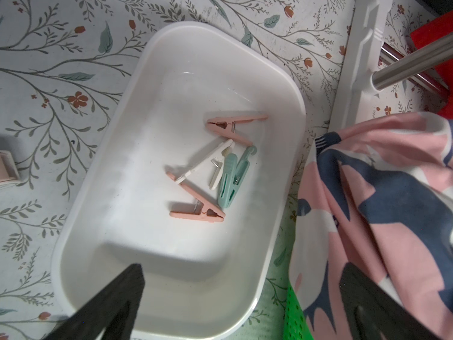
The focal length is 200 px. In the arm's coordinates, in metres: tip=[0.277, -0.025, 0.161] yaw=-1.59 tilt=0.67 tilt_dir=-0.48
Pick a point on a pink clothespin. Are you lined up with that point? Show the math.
Pink clothespin: pixel (221, 124)
Where the gripper would land if it went straight down: (198, 222)
Offset right in the image ≈ 0.024 m
Offset up in the image ≈ 0.105 m
Image right, in the arm's axes = (cos(yaw), sin(yaw)) = (cos(-1.59), sin(-1.59)) = (-0.019, -1.000)
Image up, in the arm's axes = (-sin(yaw), cos(yaw)) = (1.000, -0.019)
Move = offset right · image right + offset up · image up = 0.024 · (-0.019, -1.000) + 0.105 · (1.000, -0.019) = (0.105, -0.026) m
New position = tip + move = (0.277, -0.025) + (0.105, -0.026) = (0.382, -0.051) m
Length of the move = √(0.105² + (-0.026)²) = 0.108 m
Lined up (within 0.02 m)? 0.108 ≥ 0.02, so no
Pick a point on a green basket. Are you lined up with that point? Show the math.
Green basket: pixel (293, 320)
Where the gripper would land if it went straight down: (198, 222)
Offset right in the image ≈ 0.106 m
Offset up in the image ≈ -0.105 m
Image right, in the arm's axes = (cos(yaw), sin(yaw)) = (cos(-1.59), sin(-1.59)) = (-0.019, -1.000)
Image up, in the arm's axes = (-sin(yaw), cos(yaw)) = (1.000, -0.019)
Move = offset right · image right + offset up · image up = 0.106 · (-0.019, -1.000) + (-0.105) · (1.000, -0.019) = (-0.107, -0.104) m
New position = tip + move = (0.277, -0.025) + (-0.107, -0.104) = (0.170, -0.129) m
Length of the move = √((-0.107)² + (-0.104)²) = 0.149 m
Lined up (within 0.02 m)? 0.149 ≥ 0.02, so no
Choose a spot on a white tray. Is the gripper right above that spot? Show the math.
White tray: pixel (199, 77)
Where the gripper would land if it went straight down: (198, 222)
Offset right in the image ≈ -0.003 m
Offset up in the image ≈ 0.155 m
Image right, in the arm's axes = (cos(yaw), sin(yaw)) = (cos(-1.59), sin(-1.59)) = (-0.019, -1.000)
Image up, in the arm's axes = (-sin(yaw), cos(yaw)) = (1.000, -0.019)
Move = offset right · image right + offset up · image up = -0.003 · (-0.019, -1.000) + 0.155 · (1.000, -0.019) = (0.155, 0.000) m
New position = tip + move = (0.277, -0.025) + (0.155, 0.000) = (0.432, -0.025) m
Length of the move = √(0.155² + 0.000²) = 0.155 m
Lined up (within 0.02 m)? 0.155 ≥ 0.02, so no
